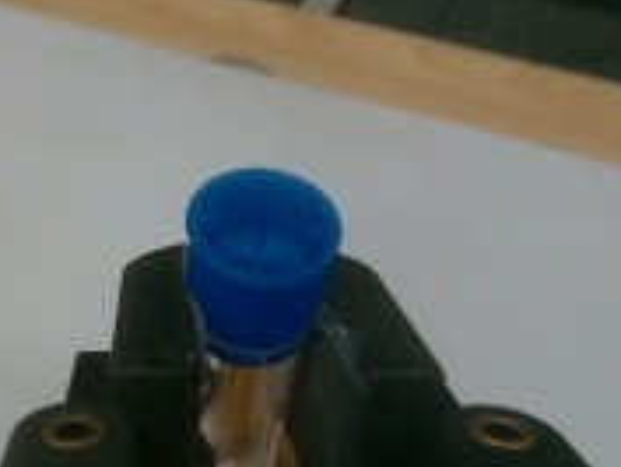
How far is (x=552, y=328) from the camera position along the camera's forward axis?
0.937 ft

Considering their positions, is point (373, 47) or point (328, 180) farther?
point (373, 47)

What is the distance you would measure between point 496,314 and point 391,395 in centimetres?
21.8

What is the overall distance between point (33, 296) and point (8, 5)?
0.240 m

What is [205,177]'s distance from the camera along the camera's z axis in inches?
12.42

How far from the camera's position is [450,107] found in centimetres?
40.6

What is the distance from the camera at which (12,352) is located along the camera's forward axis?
24.2 cm

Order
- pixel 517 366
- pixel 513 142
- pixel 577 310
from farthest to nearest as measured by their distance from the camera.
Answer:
pixel 513 142, pixel 577 310, pixel 517 366

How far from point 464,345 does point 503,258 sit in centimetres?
4.8

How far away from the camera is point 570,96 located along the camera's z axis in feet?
1.393

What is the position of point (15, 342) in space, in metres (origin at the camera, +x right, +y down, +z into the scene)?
(-0.100, 0.037, 0.245)

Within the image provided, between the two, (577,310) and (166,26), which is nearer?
(577,310)

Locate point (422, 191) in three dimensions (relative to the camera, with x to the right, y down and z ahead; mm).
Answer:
(44, -17, 327)

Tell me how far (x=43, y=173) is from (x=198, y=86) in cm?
9.0

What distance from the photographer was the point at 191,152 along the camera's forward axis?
325 millimetres

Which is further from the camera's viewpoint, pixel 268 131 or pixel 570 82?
pixel 570 82

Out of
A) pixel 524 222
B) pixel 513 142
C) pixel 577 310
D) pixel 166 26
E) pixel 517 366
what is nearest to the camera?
pixel 517 366

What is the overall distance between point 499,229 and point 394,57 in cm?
15.0

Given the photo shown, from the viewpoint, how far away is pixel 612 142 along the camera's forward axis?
0.401m

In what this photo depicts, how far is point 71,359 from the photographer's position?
0.801 feet

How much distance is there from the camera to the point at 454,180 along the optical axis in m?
0.334

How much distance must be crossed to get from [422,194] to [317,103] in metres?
0.070

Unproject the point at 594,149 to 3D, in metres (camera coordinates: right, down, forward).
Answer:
(0.131, -0.039, 0.395)
